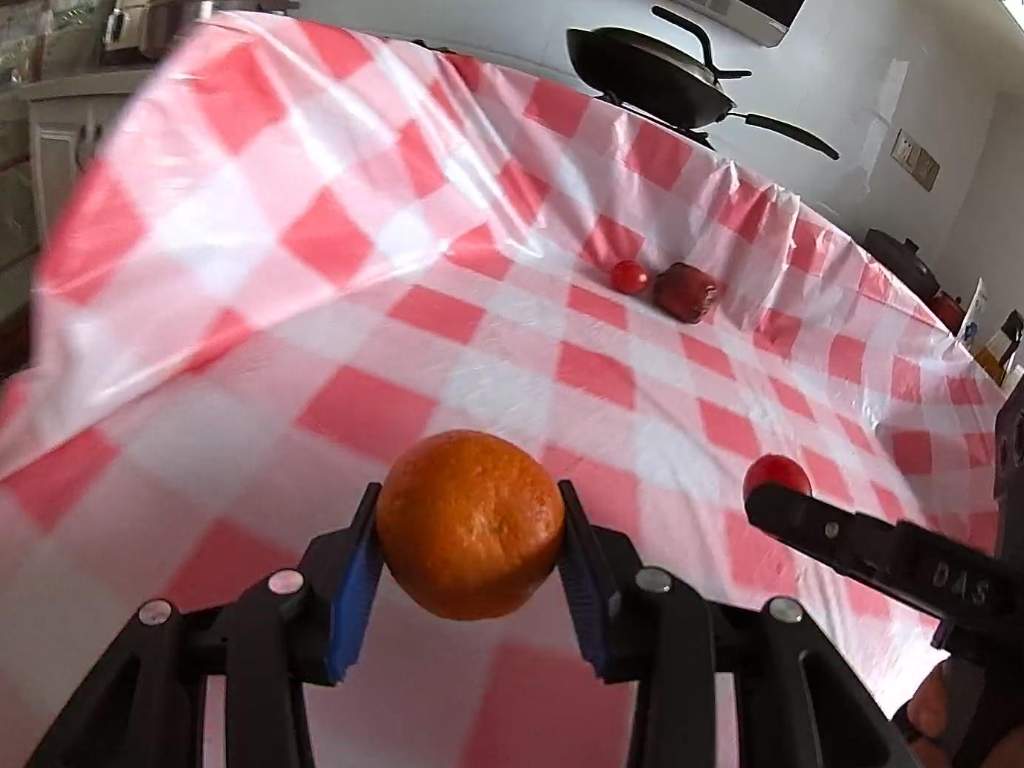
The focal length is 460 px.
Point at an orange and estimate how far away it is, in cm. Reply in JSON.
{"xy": [467, 515], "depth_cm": 8.6}
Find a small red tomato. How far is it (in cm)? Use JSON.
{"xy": [773, 468], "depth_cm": 15.2}
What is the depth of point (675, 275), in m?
0.408
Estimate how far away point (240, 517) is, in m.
0.152
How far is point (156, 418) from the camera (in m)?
0.170
